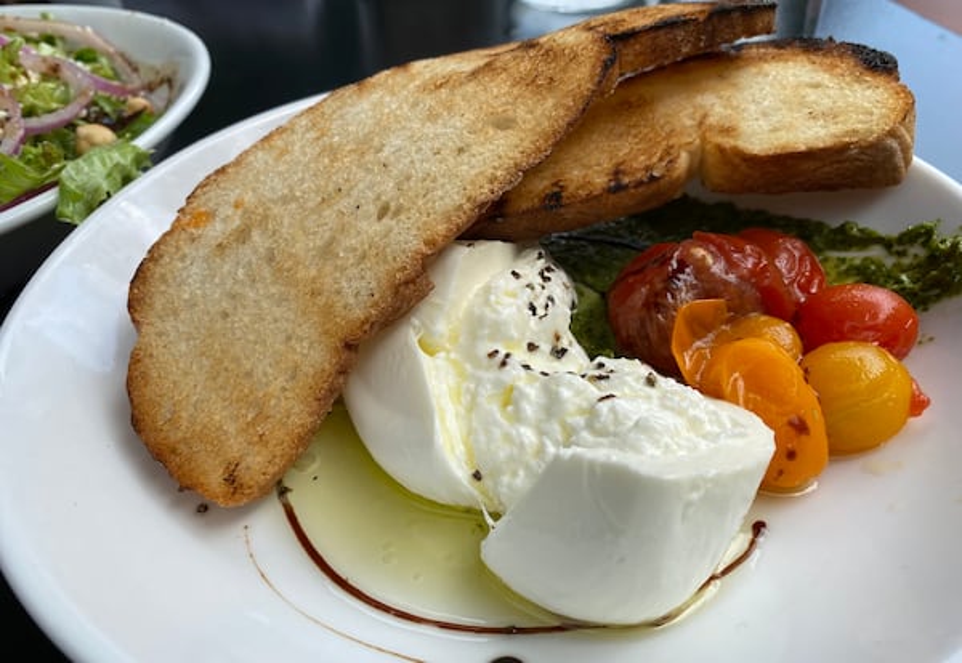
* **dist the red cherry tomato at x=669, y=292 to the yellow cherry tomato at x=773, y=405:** 3.7 cm
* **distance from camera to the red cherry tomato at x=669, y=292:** 29.3 cm
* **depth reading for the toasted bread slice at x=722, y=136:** 31.7 cm
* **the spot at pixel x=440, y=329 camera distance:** 28.1 cm
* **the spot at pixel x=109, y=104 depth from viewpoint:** 42.8 cm
